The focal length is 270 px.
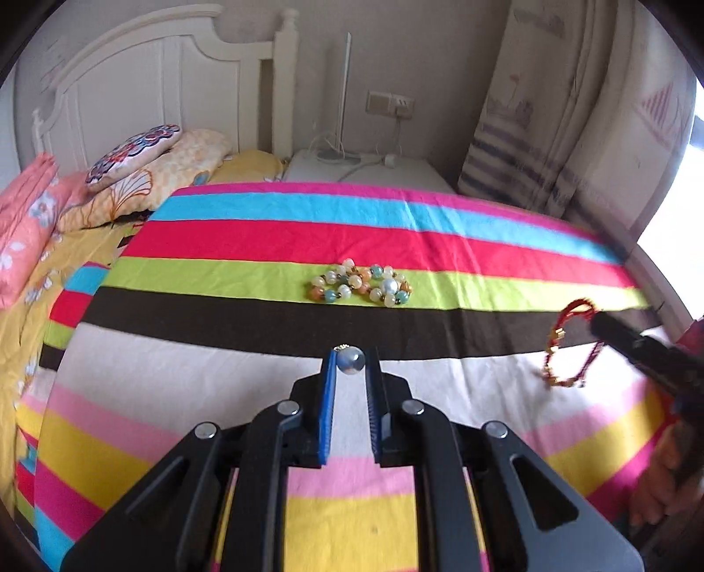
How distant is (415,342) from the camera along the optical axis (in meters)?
0.175

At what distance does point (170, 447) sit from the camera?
0.105 meters

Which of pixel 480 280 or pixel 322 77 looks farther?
pixel 322 77

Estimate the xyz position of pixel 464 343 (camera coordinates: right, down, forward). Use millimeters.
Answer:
(80, 37, 177)

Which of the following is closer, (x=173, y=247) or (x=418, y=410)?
(x=418, y=410)

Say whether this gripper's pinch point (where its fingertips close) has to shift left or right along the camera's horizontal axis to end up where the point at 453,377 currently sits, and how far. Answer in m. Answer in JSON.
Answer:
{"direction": "right", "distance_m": 0.065}

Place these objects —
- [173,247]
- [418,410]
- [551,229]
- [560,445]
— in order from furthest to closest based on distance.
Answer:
1. [551,229]
2. [173,247]
3. [560,445]
4. [418,410]

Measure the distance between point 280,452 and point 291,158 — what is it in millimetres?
959

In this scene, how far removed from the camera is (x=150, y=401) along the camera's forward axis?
0.121 metres

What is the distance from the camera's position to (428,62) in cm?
66.8

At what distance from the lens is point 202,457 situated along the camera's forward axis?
0.054 meters

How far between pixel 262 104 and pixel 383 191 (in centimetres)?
72.6

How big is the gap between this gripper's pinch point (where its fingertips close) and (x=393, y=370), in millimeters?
41

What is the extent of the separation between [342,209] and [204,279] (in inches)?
6.40

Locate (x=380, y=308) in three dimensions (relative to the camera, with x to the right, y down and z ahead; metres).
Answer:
(0.021, 0.013, 0.193)

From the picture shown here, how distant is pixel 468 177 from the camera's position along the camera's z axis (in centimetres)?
72.1

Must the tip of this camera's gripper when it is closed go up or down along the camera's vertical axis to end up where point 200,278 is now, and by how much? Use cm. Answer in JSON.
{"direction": "up", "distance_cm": 4.4}

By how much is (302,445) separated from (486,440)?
0.171ft

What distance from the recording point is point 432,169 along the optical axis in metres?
0.864

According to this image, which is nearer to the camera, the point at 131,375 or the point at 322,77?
the point at 131,375

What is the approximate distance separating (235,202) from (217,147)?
0.641 meters

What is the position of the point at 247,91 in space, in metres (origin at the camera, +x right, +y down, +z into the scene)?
(-0.350, -0.667, 0.684)

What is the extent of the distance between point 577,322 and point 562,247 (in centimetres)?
16.8

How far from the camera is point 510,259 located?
0.260 metres

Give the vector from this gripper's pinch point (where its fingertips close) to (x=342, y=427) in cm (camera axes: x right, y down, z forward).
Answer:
(-0.4, 3.8, 0.0)

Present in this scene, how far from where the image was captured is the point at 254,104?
0.721 meters

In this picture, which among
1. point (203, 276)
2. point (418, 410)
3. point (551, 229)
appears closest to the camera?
point (418, 410)
